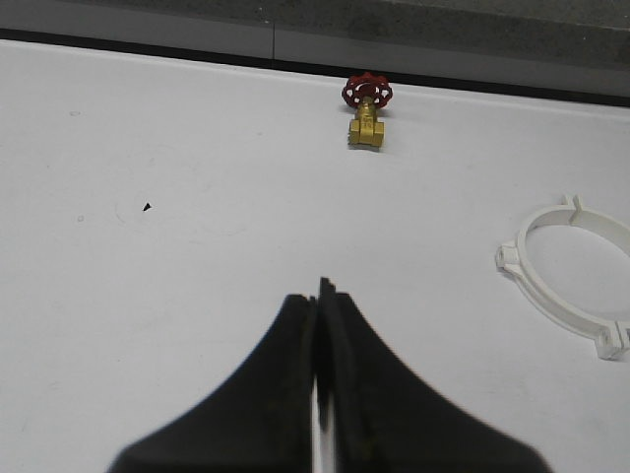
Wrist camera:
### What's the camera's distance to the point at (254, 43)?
54.4 cm

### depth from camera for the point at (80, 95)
49.7 cm

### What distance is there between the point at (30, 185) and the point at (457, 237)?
36.8 cm

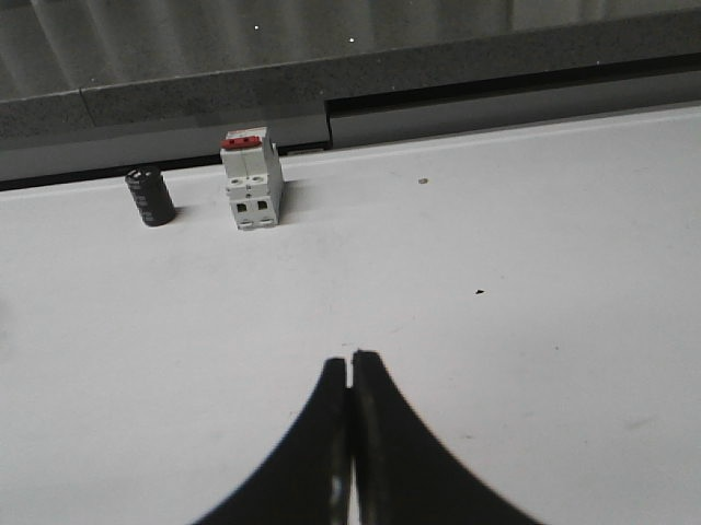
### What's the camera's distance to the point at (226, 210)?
49.5 cm

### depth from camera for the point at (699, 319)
31.6 cm

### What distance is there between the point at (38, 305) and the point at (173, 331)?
12.5 cm

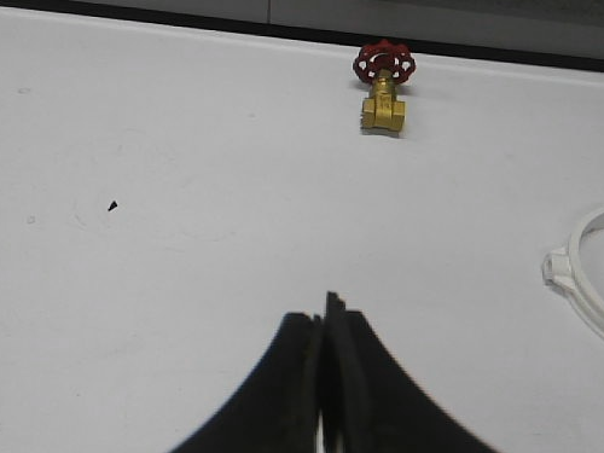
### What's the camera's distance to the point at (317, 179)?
44.3 cm

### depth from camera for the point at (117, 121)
46.7 cm

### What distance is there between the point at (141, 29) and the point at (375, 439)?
54.0 cm

